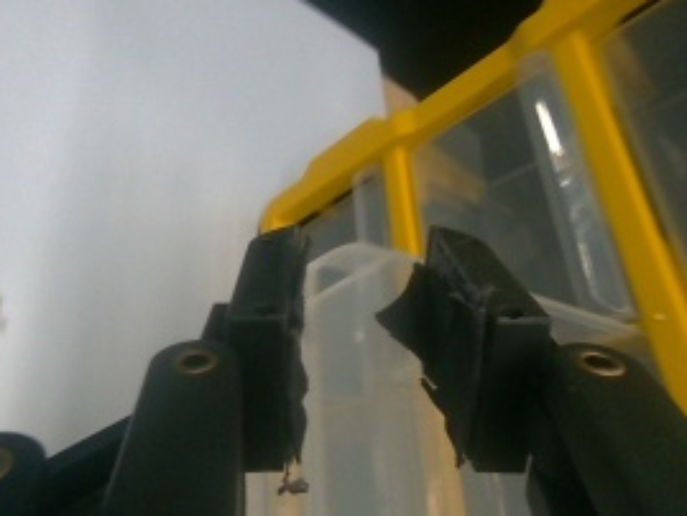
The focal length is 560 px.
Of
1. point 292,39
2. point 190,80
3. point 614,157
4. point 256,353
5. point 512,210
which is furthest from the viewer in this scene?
point 292,39

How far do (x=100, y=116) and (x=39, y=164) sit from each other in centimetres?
5.2

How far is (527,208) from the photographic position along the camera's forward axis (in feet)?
0.74

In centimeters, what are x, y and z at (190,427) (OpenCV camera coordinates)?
(-1.7, 1.8, 6.0)

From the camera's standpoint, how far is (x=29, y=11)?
0.977ft

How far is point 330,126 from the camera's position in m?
0.45

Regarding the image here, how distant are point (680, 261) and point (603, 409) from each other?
0.14 metres

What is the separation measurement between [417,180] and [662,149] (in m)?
0.11

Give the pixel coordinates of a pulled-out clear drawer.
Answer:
[369,361]

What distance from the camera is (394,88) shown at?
559 millimetres

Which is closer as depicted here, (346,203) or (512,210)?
(512,210)

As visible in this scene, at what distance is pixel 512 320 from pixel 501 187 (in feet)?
0.57

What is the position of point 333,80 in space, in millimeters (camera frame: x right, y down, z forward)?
(-9, -156, 483)

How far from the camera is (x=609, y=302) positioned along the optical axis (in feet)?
0.61

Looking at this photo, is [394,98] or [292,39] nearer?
[292,39]

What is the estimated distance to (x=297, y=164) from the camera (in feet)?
1.34

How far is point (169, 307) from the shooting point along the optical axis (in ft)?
0.96

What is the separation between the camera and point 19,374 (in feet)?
0.76
